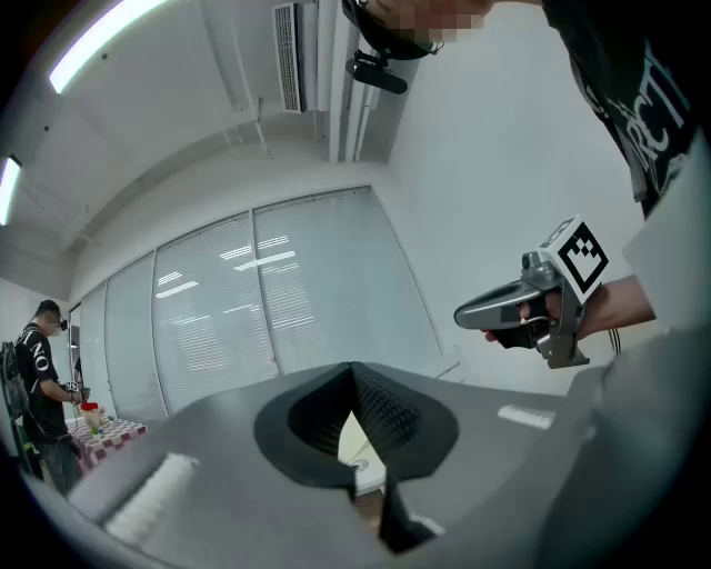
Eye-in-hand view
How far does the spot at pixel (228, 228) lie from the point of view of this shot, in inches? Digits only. 45.7
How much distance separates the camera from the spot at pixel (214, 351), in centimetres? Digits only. 90.6
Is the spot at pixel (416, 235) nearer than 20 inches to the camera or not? no
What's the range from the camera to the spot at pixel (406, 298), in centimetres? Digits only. 114.2
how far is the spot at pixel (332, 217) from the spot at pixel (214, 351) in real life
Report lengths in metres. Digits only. 1.322
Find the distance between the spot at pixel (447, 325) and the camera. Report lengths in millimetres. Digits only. 1088
